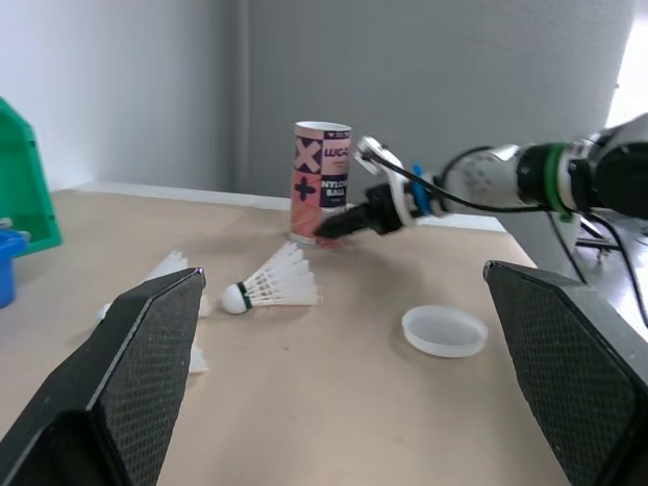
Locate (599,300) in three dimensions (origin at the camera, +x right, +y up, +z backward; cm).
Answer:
(5.0, -1.0, -7.3)

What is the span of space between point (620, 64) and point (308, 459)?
1019mm

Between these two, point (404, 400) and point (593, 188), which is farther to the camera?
point (593, 188)

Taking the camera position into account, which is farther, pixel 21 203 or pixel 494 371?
pixel 21 203

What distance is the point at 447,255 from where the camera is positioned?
1.700 ft

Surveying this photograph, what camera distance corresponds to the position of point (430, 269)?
473mm

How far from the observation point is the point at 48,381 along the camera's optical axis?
6.0 cm

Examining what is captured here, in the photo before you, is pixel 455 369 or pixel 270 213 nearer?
pixel 455 369

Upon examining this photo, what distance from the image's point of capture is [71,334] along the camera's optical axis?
0.31 metres

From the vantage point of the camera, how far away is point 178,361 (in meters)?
0.08

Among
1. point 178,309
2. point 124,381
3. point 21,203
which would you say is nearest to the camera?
point 124,381

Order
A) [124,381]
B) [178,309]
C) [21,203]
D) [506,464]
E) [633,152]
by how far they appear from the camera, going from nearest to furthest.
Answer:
[124,381], [178,309], [506,464], [633,152], [21,203]

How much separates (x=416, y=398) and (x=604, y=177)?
0.731ft

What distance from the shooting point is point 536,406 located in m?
0.08

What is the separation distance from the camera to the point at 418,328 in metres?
0.34

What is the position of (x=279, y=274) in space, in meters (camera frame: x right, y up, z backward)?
(-0.040, -0.027, -0.362)

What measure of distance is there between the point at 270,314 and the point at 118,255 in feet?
0.70

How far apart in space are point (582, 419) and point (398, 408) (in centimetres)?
20.2

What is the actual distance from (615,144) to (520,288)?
0.30 m

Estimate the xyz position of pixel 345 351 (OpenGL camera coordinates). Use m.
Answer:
(0.016, -0.081, -0.309)

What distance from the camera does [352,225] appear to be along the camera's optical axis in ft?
1.58

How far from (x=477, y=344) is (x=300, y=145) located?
30.6cm

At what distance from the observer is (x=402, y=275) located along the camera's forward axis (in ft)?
1.48
